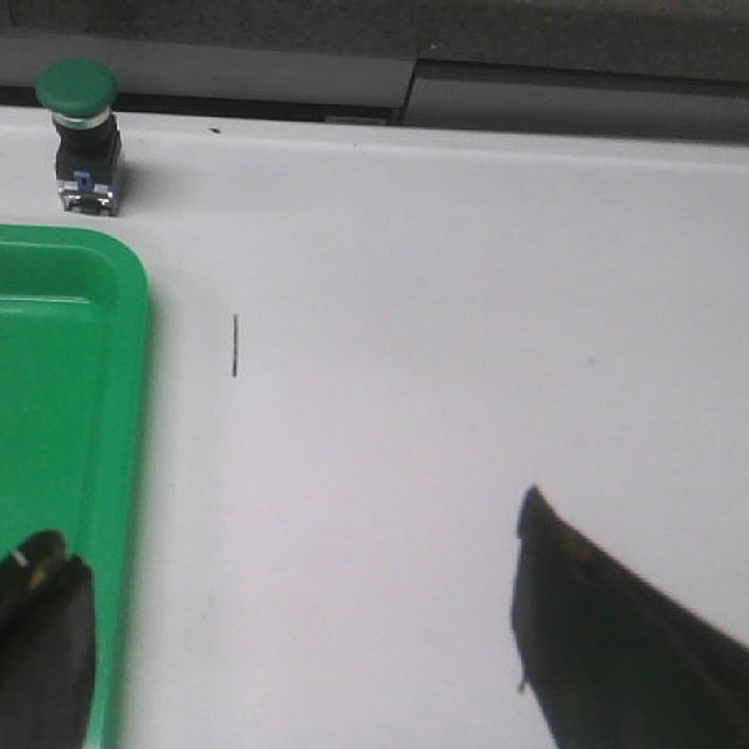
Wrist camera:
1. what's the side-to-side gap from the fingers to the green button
4.1 in to the left
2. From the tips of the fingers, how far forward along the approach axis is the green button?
12.0 in
